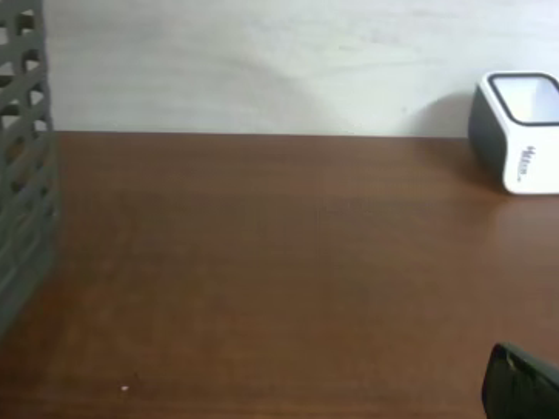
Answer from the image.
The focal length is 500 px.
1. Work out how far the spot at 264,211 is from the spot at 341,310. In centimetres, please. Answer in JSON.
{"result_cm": 14.2}
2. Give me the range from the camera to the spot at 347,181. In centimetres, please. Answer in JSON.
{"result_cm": 52.2}
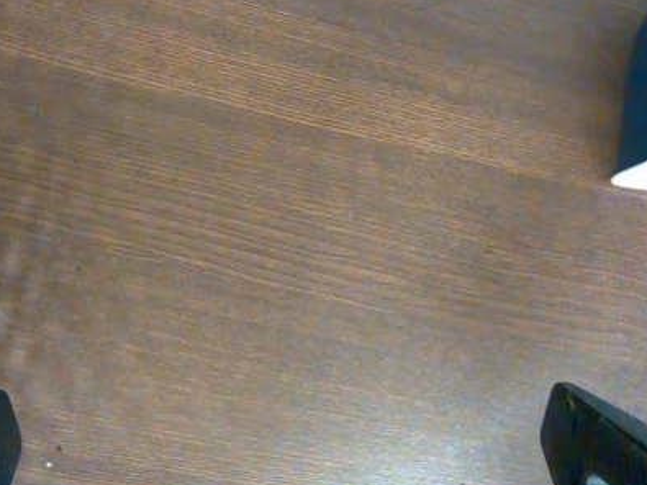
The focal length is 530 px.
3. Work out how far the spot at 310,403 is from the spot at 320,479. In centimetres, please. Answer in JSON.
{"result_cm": 4.8}
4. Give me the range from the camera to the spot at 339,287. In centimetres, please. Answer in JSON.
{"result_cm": 34.0}
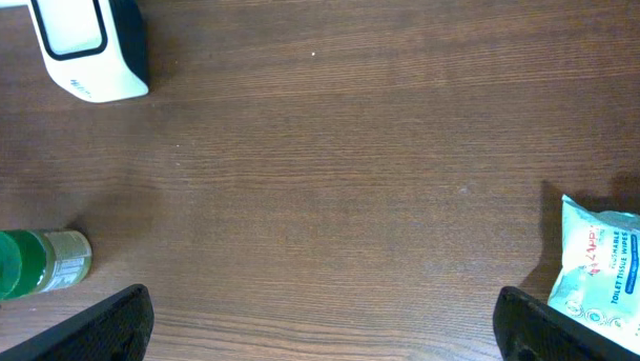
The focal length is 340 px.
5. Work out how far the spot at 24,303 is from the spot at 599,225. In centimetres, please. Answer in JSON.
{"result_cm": 60.9}
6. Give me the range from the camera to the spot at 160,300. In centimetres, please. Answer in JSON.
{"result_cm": 37.6}
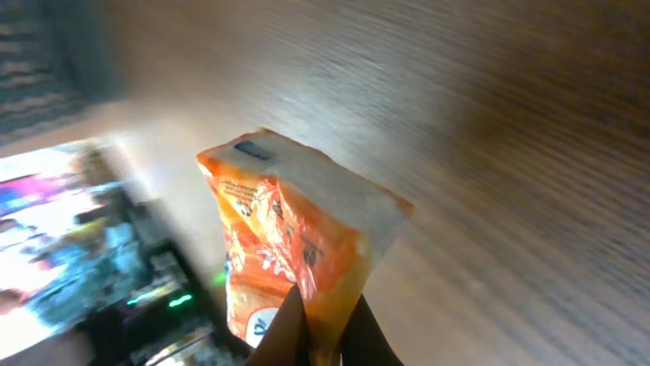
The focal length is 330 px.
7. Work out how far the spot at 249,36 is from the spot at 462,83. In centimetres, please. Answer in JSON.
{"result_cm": 11.6}
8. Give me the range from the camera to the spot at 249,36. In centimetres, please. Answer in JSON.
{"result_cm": 16.6}
